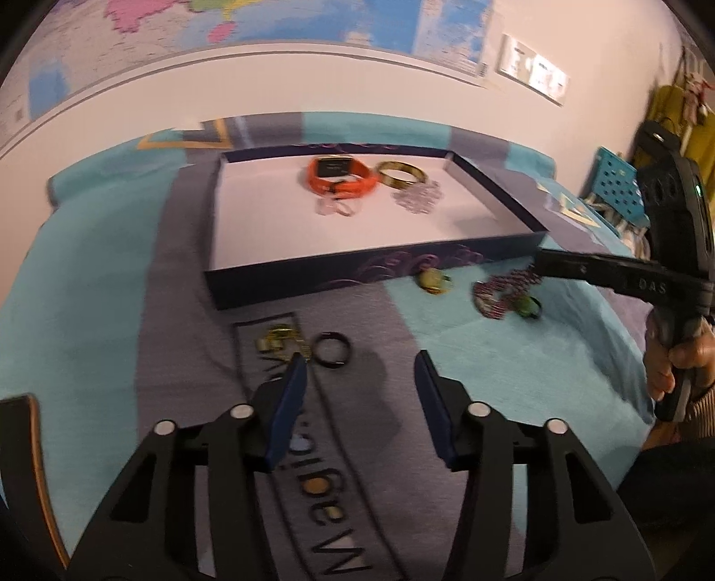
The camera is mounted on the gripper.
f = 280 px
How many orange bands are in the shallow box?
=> There is one orange band in the box.
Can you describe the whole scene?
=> A shallow white box with dark sides sits on a table covered in teal and grey cloth, with small jewellery-like items in and around it. Black gripper fingers reach in from the bottom, and a hand on the right holds another black device. Behind the table are a pale wall with a colourful map and some white switches or sockets.
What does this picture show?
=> It shows a robot gripper's view of a table with a shallow box and some small trinkets, with a map on the wall behind.
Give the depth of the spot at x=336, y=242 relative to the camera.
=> approximately 20.6 cm
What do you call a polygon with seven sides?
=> A heptagon.
